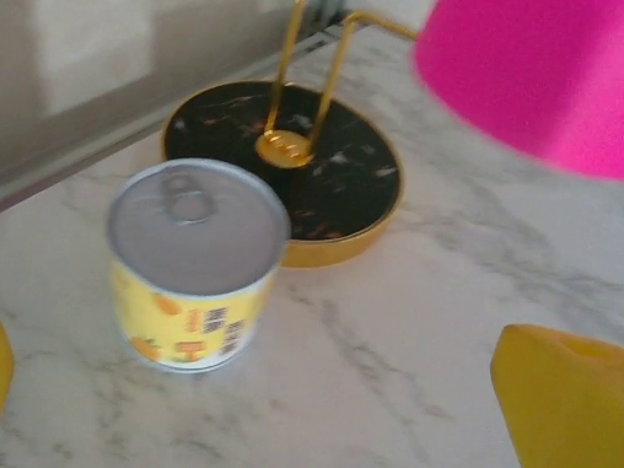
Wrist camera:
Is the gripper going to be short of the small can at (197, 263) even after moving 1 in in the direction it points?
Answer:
yes
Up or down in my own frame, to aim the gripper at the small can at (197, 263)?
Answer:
down
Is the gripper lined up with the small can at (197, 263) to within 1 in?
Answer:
no
